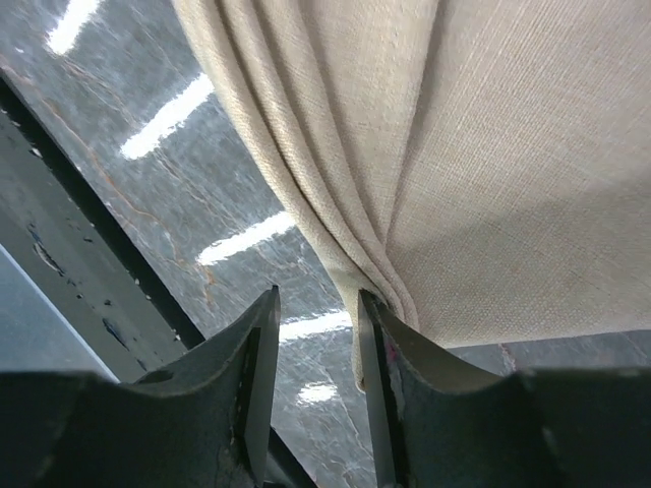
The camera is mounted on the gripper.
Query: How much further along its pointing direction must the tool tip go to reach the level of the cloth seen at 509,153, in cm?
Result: 1.1
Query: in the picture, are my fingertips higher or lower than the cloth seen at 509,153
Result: lower
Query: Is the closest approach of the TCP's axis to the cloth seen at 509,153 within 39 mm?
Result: no
